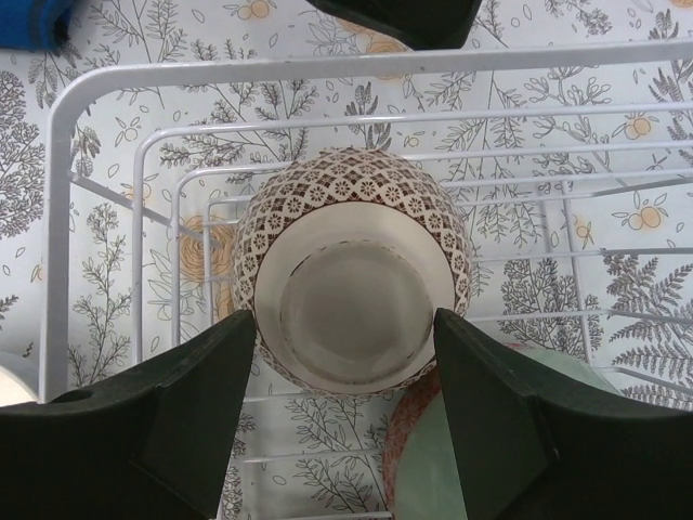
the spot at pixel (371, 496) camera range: 22.4 centimeters
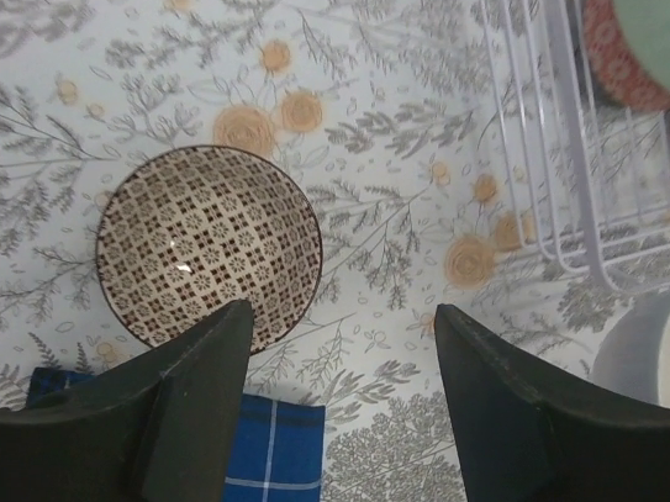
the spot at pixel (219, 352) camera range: 11.1 centimeters
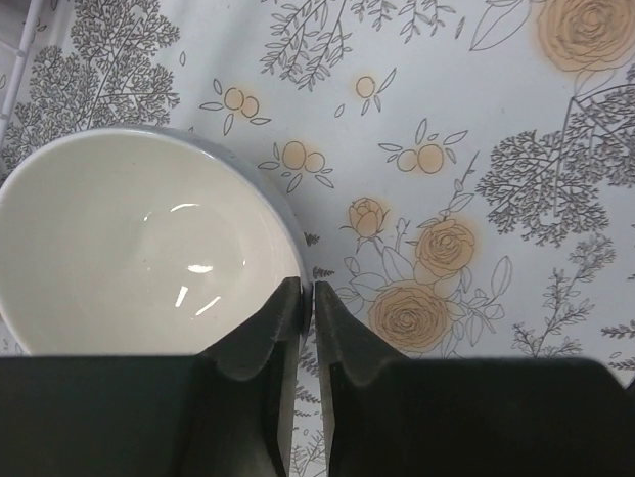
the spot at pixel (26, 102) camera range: 19.3 centimeters
